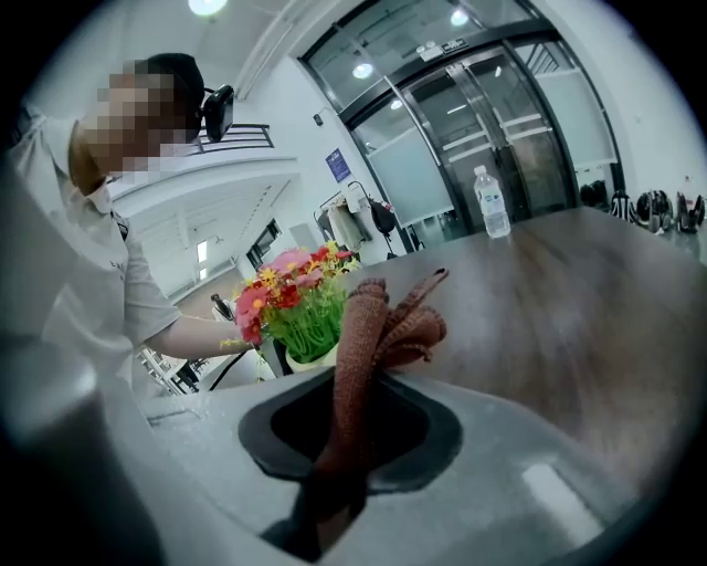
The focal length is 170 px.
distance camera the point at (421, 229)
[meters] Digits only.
2.42
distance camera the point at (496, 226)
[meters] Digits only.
0.36
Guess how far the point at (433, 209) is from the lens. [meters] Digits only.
2.11
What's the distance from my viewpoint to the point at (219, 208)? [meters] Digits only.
2.45
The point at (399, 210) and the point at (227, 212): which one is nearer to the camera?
point at (399, 210)
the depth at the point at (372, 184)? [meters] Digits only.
2.19
